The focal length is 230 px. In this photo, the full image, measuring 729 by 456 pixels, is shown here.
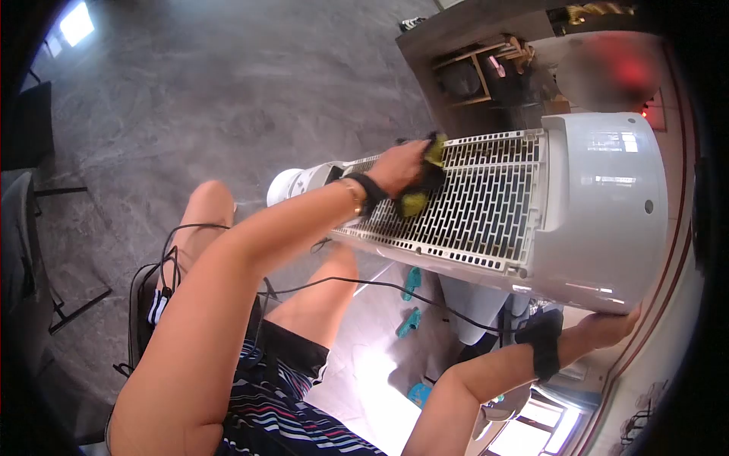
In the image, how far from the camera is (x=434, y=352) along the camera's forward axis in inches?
61.09

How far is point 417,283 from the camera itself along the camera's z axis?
137.2 cm

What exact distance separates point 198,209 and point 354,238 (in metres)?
0.338

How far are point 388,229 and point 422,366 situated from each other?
1672mm

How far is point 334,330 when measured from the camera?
511 millimetres

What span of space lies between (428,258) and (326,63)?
3.586ft

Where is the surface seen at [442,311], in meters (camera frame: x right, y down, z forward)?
(0.647, 0.687, 1.531)

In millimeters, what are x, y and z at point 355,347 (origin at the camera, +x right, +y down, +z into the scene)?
(9, 747, 1206)

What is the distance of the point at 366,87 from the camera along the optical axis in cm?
111.9

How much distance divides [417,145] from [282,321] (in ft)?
1.423

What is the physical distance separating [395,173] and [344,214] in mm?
96

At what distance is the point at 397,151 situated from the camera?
0.346 meters

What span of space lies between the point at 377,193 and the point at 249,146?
2.469 ft

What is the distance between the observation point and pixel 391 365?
4.512 ft

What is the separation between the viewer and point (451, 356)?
5.472 ft

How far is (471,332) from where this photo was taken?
131.9 cm

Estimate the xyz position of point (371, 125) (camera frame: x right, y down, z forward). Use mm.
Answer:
(92, -481, 1150)

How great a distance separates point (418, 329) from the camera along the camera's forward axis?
145.1 centimetres
